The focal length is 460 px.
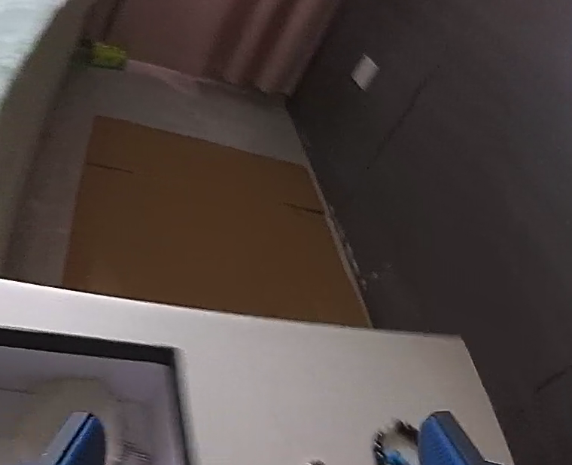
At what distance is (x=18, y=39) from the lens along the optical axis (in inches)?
18.89

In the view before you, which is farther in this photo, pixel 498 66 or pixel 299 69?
pixel 299 69

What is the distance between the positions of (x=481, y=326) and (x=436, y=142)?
16.64 inches

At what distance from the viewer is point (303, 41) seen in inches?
60.05

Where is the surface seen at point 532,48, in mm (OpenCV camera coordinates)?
(483, -373, 771)

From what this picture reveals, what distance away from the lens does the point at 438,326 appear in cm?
87.2

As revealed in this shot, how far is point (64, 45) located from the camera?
0.815 m

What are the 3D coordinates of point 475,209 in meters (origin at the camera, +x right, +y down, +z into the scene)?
(0.367, -0.052, 0.851)

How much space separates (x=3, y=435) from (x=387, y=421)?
24.5cm

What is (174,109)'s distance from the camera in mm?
1379

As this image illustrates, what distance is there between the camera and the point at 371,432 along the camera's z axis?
0.940 feet

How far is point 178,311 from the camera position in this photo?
0.289 metres

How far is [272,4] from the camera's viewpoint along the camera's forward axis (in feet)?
4.563

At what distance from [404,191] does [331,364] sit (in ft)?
2.611

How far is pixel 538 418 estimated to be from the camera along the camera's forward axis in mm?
618

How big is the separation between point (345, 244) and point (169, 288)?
529 millimetres

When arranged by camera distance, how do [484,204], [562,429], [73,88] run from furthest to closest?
[73,88]
[484,204]
[562,429]

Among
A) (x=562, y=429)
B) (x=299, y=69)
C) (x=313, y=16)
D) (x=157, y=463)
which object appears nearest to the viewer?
(x=157, y=463)

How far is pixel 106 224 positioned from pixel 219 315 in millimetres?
694

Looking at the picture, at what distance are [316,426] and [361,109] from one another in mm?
1126

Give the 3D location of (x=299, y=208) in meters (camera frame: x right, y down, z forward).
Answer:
(0.038, -0.066, 1.272)

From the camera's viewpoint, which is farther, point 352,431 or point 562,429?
point 562,429

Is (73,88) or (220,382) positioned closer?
(220,382)
